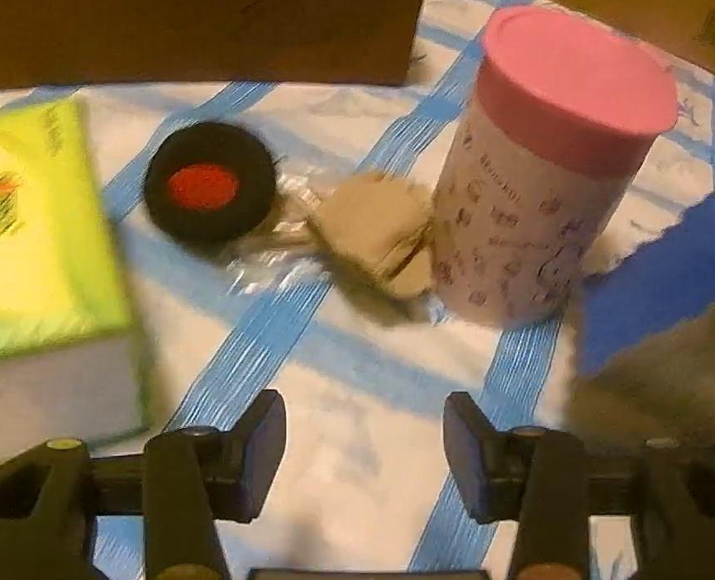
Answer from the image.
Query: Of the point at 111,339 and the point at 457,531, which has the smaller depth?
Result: point at 111,339
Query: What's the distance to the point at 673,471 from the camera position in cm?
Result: 8.3
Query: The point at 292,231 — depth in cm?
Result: 31.5
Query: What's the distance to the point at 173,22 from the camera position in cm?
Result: 36.3
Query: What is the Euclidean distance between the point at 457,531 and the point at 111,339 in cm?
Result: 15.5
